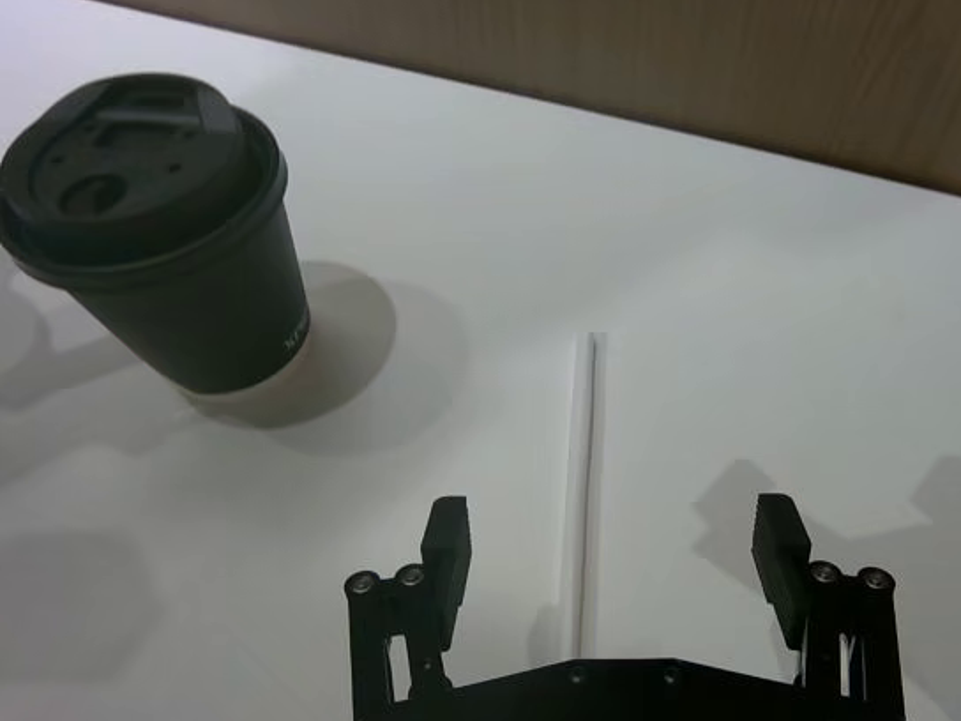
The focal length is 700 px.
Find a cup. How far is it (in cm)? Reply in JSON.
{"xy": [143, 188], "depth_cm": 20.7}
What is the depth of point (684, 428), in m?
0.283
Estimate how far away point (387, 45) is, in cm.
43.1
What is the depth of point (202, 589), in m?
0.240
